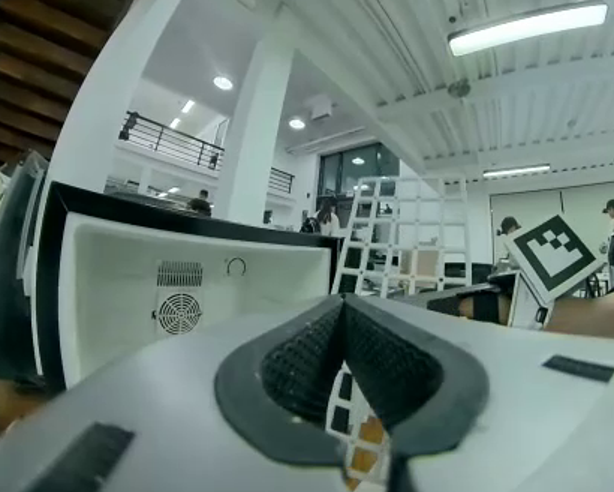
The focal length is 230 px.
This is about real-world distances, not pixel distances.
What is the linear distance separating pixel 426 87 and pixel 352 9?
1.21 metres

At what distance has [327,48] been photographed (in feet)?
5.02

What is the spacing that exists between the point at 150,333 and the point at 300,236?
1.120 feet

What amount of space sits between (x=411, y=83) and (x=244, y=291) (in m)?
2.52

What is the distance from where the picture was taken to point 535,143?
7.597 ft

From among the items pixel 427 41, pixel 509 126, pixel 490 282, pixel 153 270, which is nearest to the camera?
pixel 490 282

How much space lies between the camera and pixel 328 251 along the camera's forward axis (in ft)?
1.44

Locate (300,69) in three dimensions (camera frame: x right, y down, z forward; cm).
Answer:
(-10.2, -152.8, 159.9)

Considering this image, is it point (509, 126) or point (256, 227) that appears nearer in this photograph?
point (256, 227)

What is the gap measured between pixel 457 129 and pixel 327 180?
312.7 cm

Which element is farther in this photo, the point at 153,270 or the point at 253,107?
the point at 253,107

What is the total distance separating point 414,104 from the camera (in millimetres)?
2000

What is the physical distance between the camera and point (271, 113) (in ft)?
4.04

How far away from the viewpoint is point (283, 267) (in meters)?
0.49

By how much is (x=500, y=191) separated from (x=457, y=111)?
305.5cm

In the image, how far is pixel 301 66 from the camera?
1563mm

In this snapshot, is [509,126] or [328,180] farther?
[328,180]

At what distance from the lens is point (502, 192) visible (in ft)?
12.60

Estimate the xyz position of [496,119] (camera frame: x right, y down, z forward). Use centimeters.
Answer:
(251.8, -155.4, 204.2)

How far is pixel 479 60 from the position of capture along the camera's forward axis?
1.24m

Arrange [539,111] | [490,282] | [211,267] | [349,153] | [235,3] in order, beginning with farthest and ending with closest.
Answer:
1. [349,153]
2. [539,111]
3. [235,3]
4. [211,267]
5. [490,282]

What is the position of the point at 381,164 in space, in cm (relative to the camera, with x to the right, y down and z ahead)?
(155.8, -168.5, 434.6)

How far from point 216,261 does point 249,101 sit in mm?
1121
